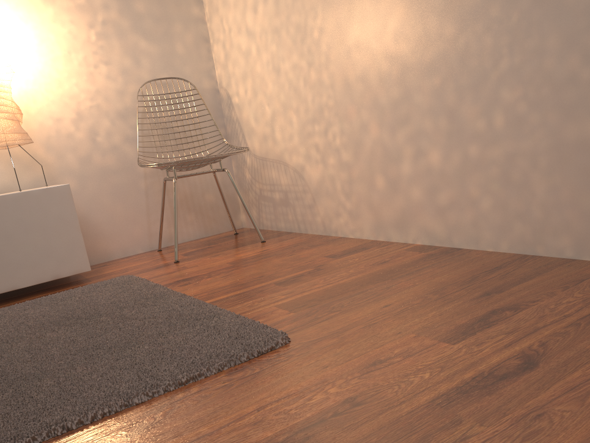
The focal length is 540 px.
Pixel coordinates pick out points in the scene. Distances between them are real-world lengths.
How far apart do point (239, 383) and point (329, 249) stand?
124 cm

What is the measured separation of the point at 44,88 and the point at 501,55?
2111 mm

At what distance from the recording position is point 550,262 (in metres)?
1.63

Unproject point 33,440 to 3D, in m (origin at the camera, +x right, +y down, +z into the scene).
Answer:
(-0.49, 0.41, 0.98)

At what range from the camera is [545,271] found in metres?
1.55

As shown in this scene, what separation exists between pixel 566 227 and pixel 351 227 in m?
1.01

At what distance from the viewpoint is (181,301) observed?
5.77 ft

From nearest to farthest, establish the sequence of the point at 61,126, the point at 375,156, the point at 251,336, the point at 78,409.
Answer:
the point at 78,409
the point at 251,336
the point at 375,156
the point at 61,126

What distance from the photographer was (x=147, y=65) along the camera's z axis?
118 inches

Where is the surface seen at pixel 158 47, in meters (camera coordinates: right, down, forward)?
(-0.74, -0.94, 3.02)

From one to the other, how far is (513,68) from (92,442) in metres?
1.53

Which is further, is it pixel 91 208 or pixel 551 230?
pixel 91 208

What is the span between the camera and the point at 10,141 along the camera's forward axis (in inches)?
94.1

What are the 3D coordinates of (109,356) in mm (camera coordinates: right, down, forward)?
(-472, 341, 1338)

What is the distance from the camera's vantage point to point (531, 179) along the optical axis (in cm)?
170

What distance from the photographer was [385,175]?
2.23 metres

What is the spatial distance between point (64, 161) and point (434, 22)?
6.19ft

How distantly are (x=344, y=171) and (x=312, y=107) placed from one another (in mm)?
346

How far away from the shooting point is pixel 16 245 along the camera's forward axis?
7.34 ft

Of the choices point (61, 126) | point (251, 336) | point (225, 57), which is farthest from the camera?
point (225, 57)

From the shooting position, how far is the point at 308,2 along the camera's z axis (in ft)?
7.92

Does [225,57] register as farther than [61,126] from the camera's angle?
Yes

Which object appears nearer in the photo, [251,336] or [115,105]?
[251,336]
